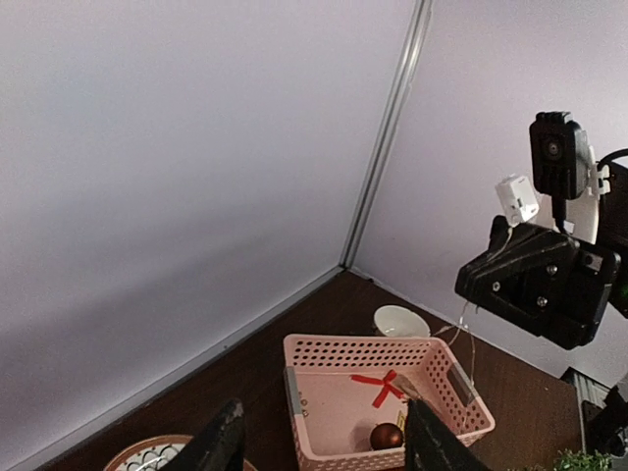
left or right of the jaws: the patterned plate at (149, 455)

left

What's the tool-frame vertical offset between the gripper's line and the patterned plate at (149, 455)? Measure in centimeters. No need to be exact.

down by 27 cm

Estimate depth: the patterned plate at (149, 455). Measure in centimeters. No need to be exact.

approx. 30 cm

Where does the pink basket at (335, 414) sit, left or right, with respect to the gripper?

right

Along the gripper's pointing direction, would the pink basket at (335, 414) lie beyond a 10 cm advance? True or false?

true

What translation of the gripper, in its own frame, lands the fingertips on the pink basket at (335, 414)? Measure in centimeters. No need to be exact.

right by 1 cm / down by 34 cm / forward by 25 cm

